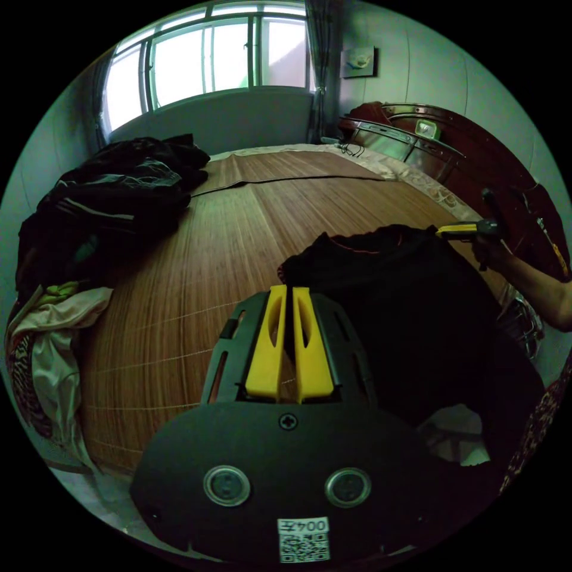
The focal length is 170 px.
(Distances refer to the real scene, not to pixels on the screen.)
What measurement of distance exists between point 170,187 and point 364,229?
531mm

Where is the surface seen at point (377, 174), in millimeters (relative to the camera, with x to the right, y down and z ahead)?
(479, -616, 685)

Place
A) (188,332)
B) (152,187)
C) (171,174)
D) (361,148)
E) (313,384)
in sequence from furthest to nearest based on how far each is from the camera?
(361,148)
(171,174)
(152,187)
(188,332)
(313,384)

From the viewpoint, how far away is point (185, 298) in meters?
0.239

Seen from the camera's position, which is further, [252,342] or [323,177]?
[323,177]

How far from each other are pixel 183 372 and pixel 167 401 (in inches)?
1.78

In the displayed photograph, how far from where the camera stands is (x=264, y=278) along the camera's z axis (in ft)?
0.869

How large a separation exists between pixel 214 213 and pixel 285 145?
1.118 meters

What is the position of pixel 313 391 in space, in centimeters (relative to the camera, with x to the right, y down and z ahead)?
(1.1, 4.1, 6.1)

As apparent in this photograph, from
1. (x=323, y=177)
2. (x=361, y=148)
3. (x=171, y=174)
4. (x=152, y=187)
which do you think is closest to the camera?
(x=152, y=187)

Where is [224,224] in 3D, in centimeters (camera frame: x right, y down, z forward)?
(-14.5, -15.2, 35.5)

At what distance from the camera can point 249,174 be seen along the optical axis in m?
0.560

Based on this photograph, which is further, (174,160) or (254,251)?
(174,160)

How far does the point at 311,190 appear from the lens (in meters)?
0.474

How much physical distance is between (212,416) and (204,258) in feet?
0.981

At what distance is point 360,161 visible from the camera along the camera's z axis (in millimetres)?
817

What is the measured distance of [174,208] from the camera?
355mm

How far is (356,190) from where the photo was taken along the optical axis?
19.90 inches

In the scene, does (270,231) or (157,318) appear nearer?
(157,318)

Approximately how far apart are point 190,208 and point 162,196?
4.09 inches

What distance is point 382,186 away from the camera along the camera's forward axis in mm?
570

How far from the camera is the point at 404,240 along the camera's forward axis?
13.01 inches

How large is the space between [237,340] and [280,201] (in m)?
0.433
